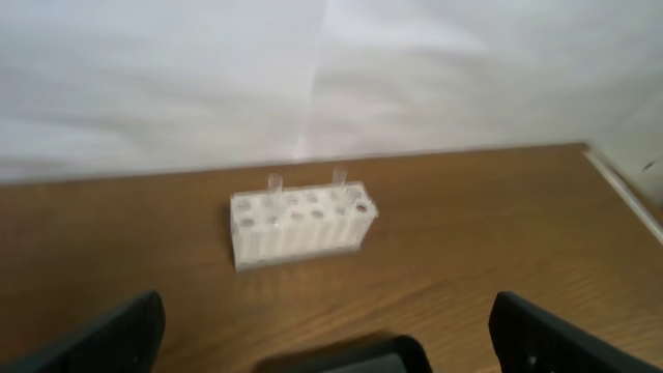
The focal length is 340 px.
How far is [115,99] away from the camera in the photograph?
0.412m

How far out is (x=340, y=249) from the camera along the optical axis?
1.591 feet

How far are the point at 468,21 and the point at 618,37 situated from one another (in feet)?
1.088

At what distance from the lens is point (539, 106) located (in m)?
0.669

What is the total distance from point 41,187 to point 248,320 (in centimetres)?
34.4

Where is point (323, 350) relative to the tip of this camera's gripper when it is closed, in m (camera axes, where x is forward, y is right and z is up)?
(0.301, -0.001, -0.158)

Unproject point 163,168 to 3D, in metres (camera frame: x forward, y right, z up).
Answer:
(0.515, -0.248, 0.029)

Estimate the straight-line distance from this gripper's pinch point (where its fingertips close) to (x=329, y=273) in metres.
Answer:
0.381

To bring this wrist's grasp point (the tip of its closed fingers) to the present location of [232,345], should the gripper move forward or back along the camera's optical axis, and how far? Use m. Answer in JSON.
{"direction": "forward", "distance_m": 0.286}

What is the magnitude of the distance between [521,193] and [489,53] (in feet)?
0.978

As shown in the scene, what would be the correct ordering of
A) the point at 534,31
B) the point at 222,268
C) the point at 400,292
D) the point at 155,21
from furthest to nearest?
the point at 534,31, the point at 400,292, the point at 222,268, the point at 155,21

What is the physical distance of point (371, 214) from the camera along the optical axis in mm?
441

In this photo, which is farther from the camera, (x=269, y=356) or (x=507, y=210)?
(x=507, y=210)

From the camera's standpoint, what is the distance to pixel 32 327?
1.156ft

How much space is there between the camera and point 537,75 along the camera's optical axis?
592 millimetres

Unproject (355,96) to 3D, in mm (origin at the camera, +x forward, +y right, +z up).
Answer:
(523, 50, 141)

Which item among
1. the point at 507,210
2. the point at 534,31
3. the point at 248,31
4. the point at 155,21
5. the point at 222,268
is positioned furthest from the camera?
the point at 507,210

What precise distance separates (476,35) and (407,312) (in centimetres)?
41.1

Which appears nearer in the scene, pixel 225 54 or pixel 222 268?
pixel 225 54

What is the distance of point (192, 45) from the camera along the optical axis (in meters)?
0.391

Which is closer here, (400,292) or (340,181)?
(400,292)

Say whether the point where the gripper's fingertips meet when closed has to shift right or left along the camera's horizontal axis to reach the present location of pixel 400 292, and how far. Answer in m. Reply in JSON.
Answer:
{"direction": "right", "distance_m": 0.107}

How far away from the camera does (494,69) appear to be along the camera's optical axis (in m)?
0.555

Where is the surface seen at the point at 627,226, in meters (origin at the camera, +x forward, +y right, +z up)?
(0.670, 0.611, -0.079)

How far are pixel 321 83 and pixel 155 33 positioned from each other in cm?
21.8

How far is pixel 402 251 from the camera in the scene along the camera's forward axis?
51.7cm

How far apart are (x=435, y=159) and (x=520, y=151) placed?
9.45 inches
